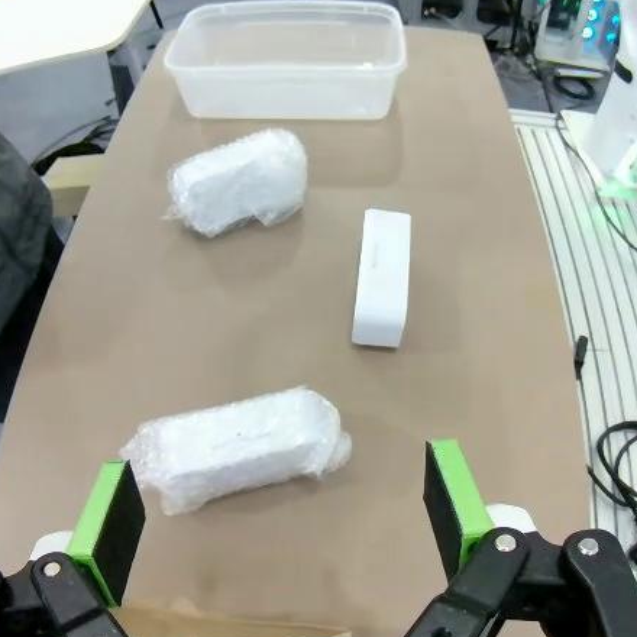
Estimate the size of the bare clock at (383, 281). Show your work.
Real size ≈ 14.0 cm
Edges: (376, 346), (391, 211)
Size in pixels = √((391 - 376)² + (346 - 211)²) = 136 px
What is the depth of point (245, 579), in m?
0.416
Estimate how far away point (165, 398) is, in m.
0.513
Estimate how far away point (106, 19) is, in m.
0.964
